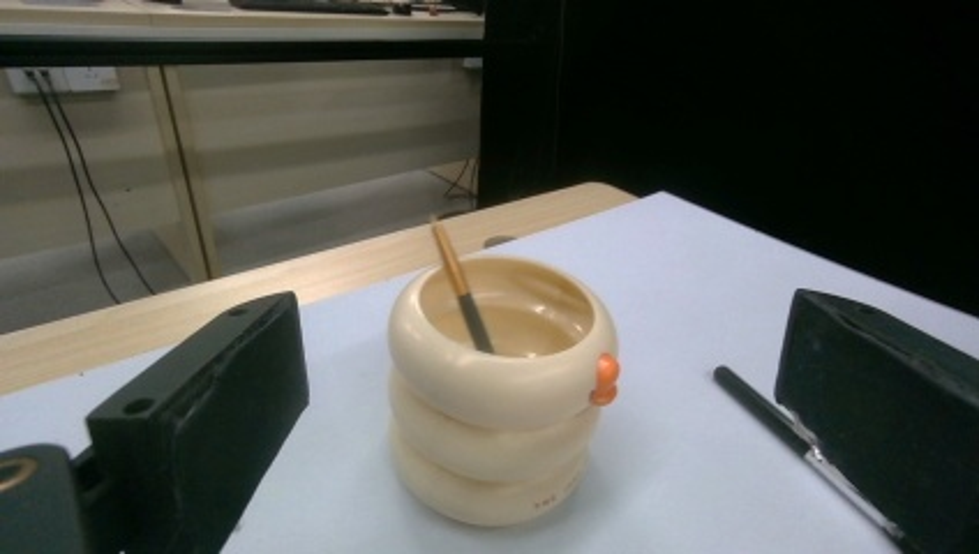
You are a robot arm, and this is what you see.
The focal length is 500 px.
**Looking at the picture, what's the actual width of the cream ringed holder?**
96 millimeters

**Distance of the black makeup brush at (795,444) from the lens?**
288 millimeters

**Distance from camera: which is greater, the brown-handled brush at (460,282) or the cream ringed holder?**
The brown-handled brush

